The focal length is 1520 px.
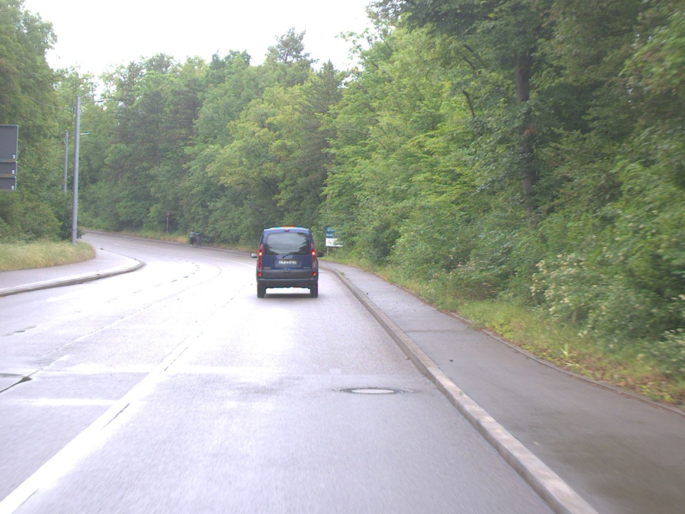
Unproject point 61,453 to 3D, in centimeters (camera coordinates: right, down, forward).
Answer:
(-206, 144, 1114)

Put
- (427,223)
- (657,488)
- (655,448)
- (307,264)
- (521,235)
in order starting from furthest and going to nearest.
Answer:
(427,223), (307,264), (521,235), (655,448), (657,488)

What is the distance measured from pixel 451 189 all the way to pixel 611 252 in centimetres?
2833

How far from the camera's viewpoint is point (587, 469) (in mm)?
9710

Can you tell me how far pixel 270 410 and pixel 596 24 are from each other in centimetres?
1058

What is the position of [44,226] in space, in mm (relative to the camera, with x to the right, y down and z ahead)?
(-14125, -1455, 71728)

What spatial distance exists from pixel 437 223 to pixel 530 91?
20574mm

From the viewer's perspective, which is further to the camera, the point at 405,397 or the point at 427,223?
the point at 427,223

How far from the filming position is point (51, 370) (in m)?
18.2

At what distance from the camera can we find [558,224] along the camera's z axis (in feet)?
93.3

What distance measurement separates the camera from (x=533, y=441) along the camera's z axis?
37.7ft

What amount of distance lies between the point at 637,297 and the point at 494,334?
20.0ft

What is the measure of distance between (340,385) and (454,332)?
762cm

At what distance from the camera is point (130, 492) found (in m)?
9.33

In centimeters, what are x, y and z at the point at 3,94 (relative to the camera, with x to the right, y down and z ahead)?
(-1552, -741, 6943)

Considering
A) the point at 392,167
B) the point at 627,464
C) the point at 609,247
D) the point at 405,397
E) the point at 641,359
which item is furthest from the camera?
the point at 392,167

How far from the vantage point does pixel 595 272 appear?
839 inches

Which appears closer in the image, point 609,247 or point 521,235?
point 609,247

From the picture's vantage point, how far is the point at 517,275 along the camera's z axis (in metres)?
32.2

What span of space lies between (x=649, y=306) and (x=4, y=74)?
57428mm

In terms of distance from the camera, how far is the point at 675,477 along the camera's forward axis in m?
9.58

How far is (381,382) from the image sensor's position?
17.3 metres
